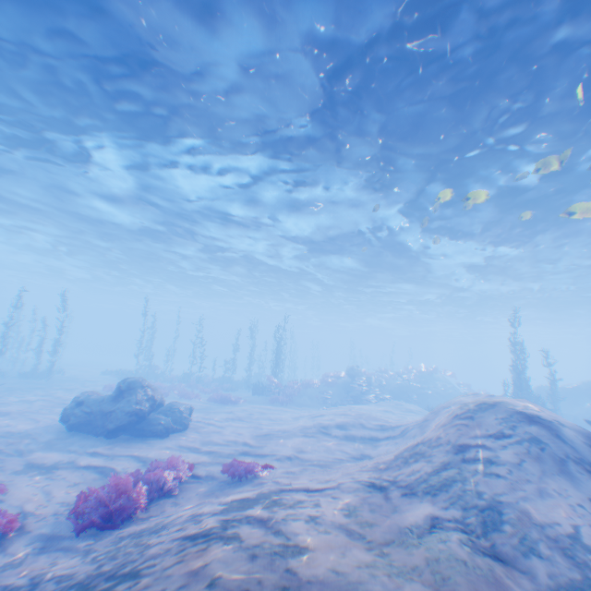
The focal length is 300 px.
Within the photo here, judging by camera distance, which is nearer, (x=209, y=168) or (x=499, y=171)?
(x=499, y=171)

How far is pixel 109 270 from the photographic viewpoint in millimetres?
38656

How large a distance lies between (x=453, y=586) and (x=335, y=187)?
15233mm

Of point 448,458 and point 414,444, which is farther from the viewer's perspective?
point 414,444

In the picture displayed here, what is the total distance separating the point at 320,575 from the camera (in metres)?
2.91

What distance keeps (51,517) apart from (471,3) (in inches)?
600

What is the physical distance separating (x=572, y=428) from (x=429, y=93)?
10122 mm

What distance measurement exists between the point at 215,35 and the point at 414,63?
590cm

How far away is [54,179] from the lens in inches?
687

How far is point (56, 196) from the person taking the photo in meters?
19.5

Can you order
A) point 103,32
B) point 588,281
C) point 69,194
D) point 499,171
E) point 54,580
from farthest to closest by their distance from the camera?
1. point 588,281
2. point 69,194
3. point 499,171
4. point 103,32
5. point 54,580

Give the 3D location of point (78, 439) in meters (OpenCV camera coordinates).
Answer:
(-8.31, 5.49, 11.30)

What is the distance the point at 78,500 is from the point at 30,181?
19669 mm

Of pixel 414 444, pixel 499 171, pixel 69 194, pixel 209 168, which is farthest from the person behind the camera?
pixel 69 194

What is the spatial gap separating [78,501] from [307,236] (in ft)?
61.6

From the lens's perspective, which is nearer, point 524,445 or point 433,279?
point 524,445

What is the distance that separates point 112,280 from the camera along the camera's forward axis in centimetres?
4500

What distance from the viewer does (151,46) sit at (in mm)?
9086

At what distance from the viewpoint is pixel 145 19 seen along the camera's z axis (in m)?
8.35

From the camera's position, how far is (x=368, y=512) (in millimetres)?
4477

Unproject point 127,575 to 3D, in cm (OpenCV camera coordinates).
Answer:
(-193, 323, 341)

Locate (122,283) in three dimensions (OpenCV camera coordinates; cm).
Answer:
(-2759, -184, 4709)

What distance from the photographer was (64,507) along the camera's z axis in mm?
6695
